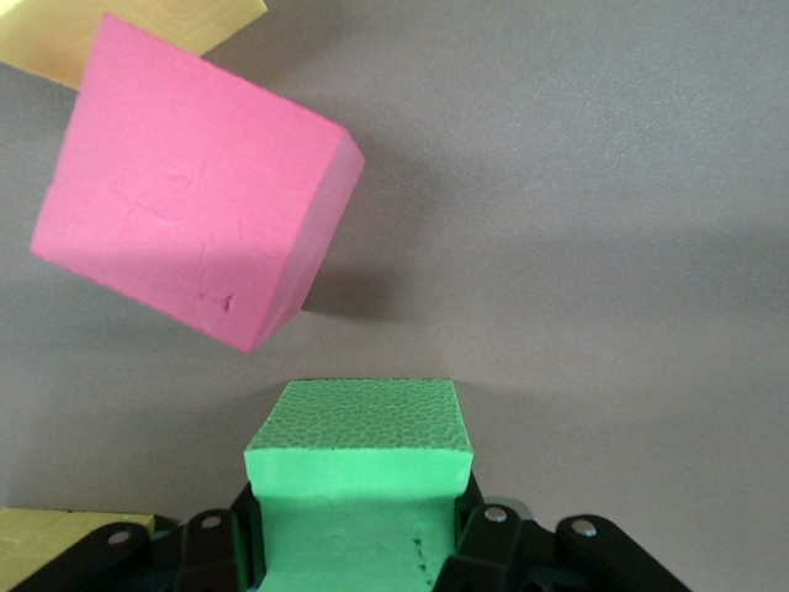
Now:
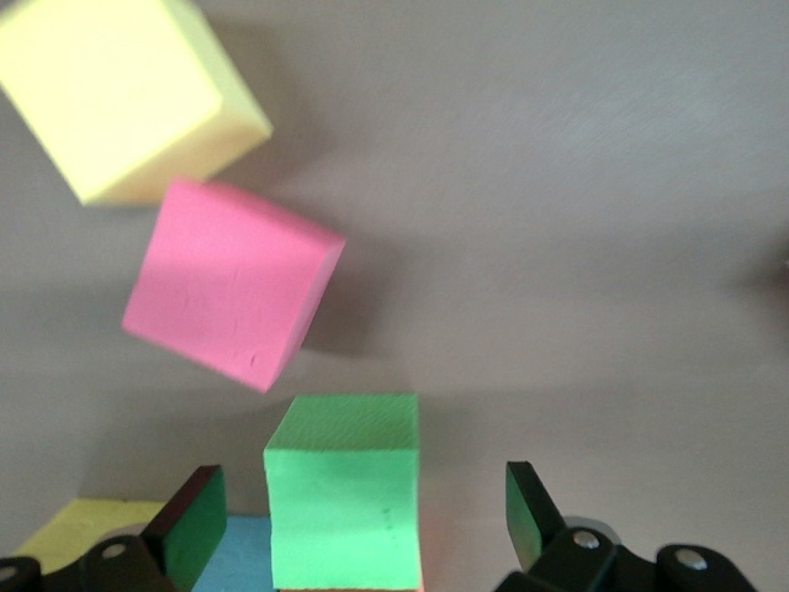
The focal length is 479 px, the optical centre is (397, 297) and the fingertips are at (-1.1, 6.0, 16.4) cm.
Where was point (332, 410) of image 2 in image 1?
[340, 396]
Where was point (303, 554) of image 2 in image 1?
out of view
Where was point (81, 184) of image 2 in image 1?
out of view
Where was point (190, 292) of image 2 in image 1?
[134, 196]
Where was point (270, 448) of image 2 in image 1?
[255, 446]
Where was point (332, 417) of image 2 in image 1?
[341, 405]
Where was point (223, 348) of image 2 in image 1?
[184, 284]
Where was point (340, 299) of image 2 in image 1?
[358, 242]
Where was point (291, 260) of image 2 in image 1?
[285, 153]
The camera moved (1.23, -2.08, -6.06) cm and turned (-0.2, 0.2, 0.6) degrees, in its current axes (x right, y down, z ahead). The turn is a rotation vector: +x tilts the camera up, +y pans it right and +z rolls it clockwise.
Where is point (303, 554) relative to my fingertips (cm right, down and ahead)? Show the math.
Same point in image 1: out of view, so can't triangulate
Estimated depth ≈ 18.5 cm
Right of the camera = (x − centre x) × depth / focal length = (303 − 397) × 18.5 / 479 = -3.6 cm
Down from the camera = (y − centre y) × depth / focal length = (554 − 297) × 18.5 / 479 = 9.9 cm
From the fingertips = (right, down, depth) − fingertips = (-3.6, 9.9, 18.5) − (-1.1, 6.0, 16.4) = (-2.5, 3.9, 2.1) cm
Is that point where the fingertips would close? no
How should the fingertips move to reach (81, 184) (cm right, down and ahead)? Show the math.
Same point in image 1: out of view, so can't triangulate
Estimated depth ≈ 16.0 cm
Right of the camera = (x − centre x) × depth / focal length = (81 − 397) × 16.0 / 479 = -10.6 cm
Down from the camera = (y − centre y) × depth / focal length = (184 − 297) × 16.0 / 479 = -3.8 cm
From the fingertips = (right, down, depth) − fingertips = (-10.6, -3.8, 16.0) − (-1.1, 6.0, 16.4) = (-9.5, -9.8, -0.4) cm
Is that point where the fingertips would close? no
